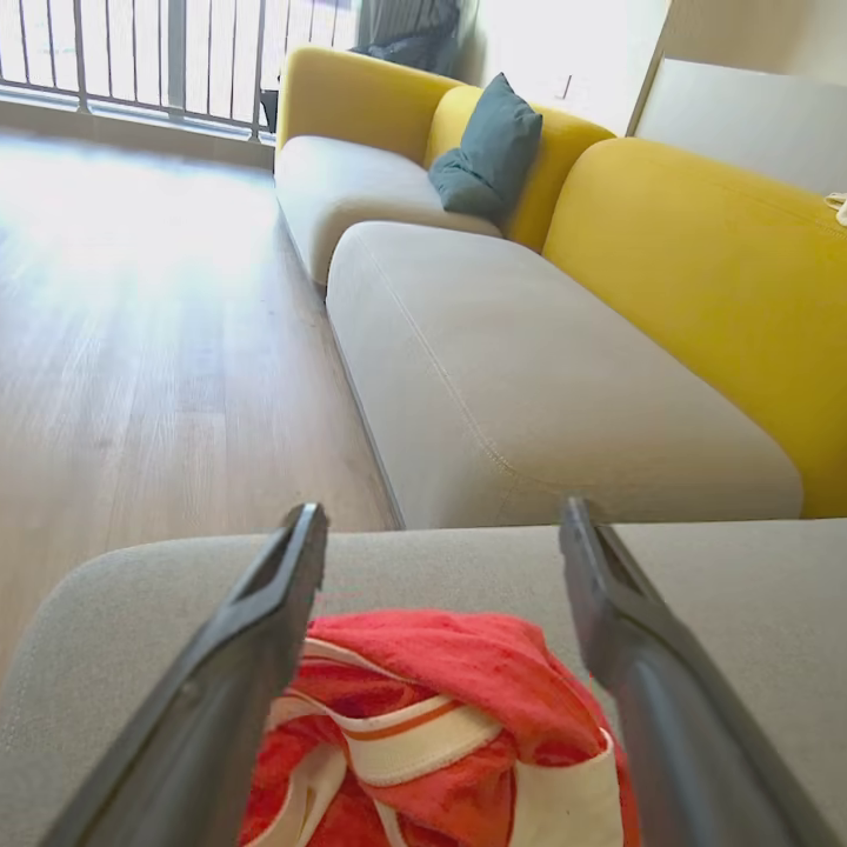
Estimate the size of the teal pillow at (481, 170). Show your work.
True size ≈ 35.3 cm
Edge pixels: (461, 213), (518, 97)
Size in pixels = √((518 - 461)² + (213 - 97)²) = 129 px
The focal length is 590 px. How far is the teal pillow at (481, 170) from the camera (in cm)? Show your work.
Distance = focal length · true size / size in pixels = 590 · 35.3 / 129 = 161.4 cm
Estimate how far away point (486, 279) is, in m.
1.172
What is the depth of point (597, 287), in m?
1.364
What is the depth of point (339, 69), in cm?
231.2
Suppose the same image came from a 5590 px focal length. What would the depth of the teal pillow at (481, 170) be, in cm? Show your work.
Distance = focal length · true size / size in pixels = 5590 · 35.3 / 129 = 1529.7 cm
